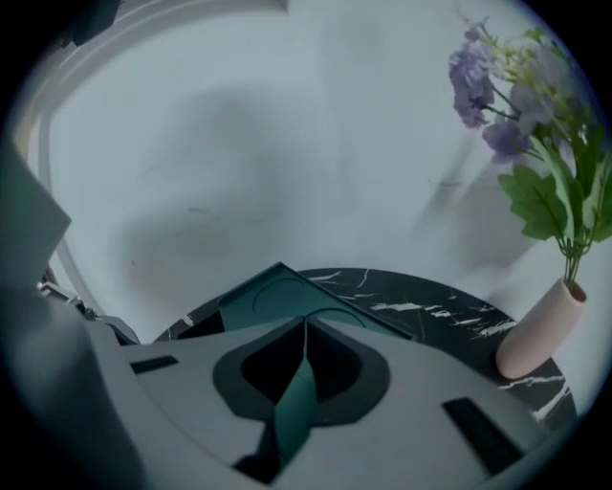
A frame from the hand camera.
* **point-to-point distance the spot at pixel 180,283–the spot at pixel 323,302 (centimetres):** 38.7
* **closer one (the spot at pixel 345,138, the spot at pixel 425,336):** spot at pixel 425,336
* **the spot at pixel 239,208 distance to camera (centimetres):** 32.0
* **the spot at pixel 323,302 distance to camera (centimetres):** 17.4
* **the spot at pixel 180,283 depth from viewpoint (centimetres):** 30.6
